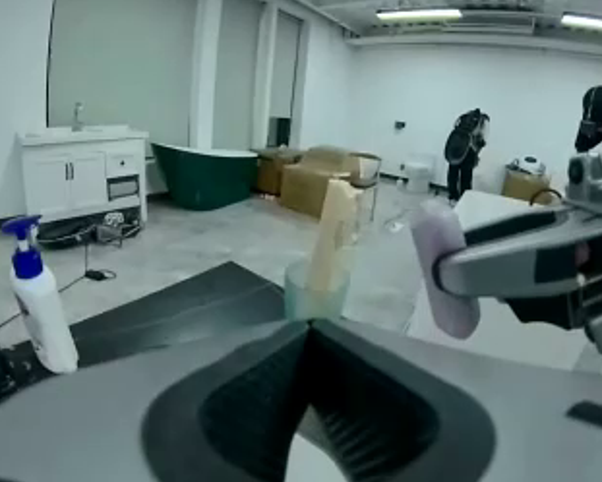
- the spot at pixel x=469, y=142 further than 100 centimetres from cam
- Yes
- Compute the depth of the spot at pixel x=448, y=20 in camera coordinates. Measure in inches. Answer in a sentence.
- The z-distance from the camera to the spot at pixel x=448, y=20 is 119.7 inches.
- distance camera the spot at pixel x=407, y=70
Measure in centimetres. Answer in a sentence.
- The camera sees the spot at pixel x=407, y=70 at a depth of 393.1 centimetres.
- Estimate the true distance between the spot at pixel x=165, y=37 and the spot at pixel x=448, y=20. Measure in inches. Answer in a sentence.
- The actual distance between the spot at pixel x=165, y=37 and the spot at pixel x=448, y=20 is close to 144.7 inches.
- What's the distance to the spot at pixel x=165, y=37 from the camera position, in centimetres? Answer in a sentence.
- Looking through the camera, the spot at pixel x=165, y=37 is about 228.4 centimetres away.
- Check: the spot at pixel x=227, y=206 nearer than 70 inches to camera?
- No
